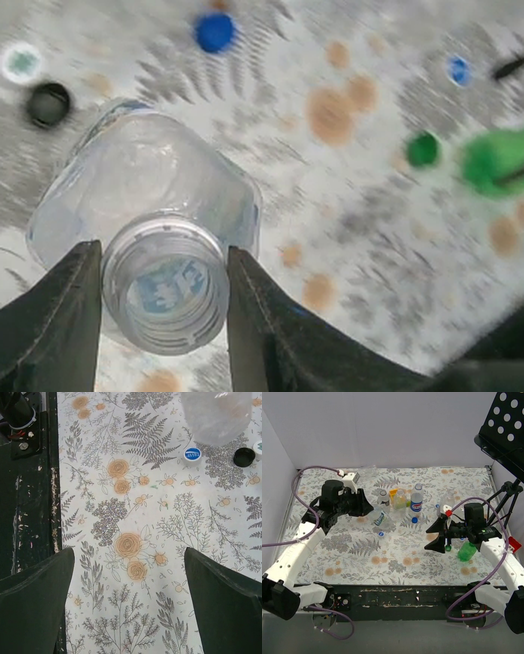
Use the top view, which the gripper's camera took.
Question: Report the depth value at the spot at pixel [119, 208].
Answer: Approximately 16.3 cm.

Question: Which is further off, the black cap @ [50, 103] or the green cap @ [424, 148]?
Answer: The green cap.

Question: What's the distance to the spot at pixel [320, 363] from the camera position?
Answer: Approximately 8.1 cm.

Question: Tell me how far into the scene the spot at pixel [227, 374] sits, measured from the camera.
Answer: Approximately 41.8 cm.

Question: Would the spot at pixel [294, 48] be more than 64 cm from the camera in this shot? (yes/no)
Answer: No.

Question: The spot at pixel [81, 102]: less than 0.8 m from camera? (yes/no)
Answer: Yes.

